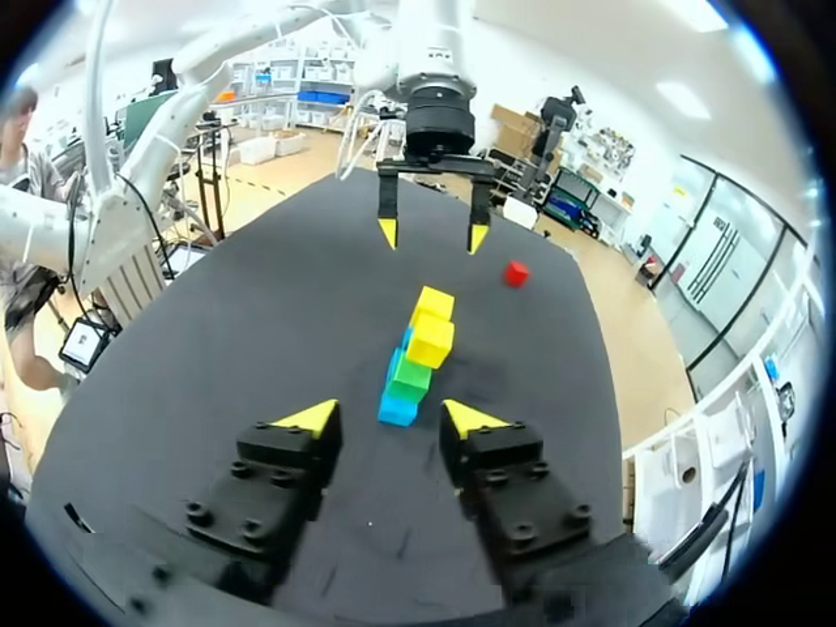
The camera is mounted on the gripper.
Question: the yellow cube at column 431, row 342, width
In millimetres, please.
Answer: It's about 32 millimetres across.

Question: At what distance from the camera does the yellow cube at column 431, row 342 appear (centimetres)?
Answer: 21.3 centimetres from the camera.

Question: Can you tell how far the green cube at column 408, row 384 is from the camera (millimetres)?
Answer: The depth is 217 millimetres.

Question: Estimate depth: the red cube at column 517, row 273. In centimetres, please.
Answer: 44.5 centimetres or so.

